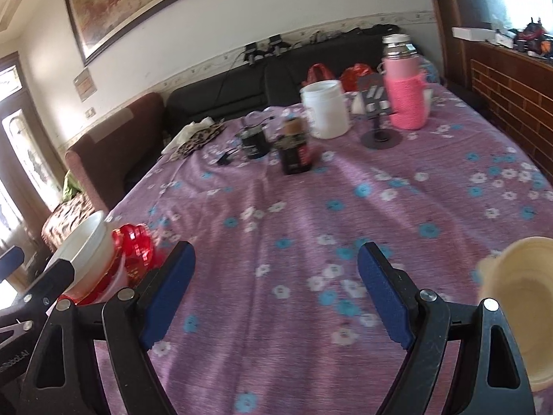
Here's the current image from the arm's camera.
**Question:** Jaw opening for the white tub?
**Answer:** 87 millimeters

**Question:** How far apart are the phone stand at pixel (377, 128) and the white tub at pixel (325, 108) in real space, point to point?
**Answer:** 111 millimeters

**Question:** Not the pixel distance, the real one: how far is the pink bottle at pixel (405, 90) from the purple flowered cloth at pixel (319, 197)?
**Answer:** 259 millimeters

